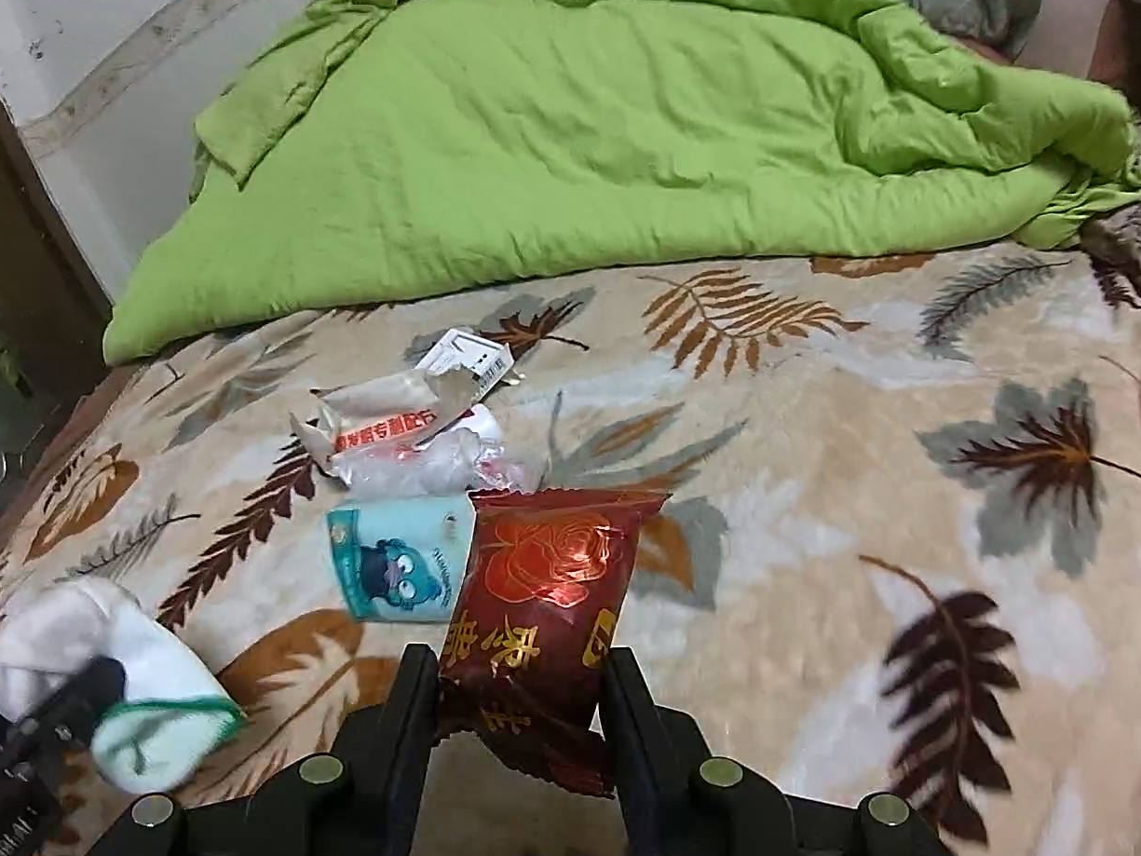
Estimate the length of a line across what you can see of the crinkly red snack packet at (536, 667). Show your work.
Physical size ~ 6.5 cm
Endpoints: (517, 770), (570, 489)
Size in the image = sqrt((570 - 517)**2 + (770 - 489)**2) = 286 px
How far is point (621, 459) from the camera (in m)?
0.29
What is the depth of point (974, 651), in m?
0.16
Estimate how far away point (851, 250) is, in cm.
36.9
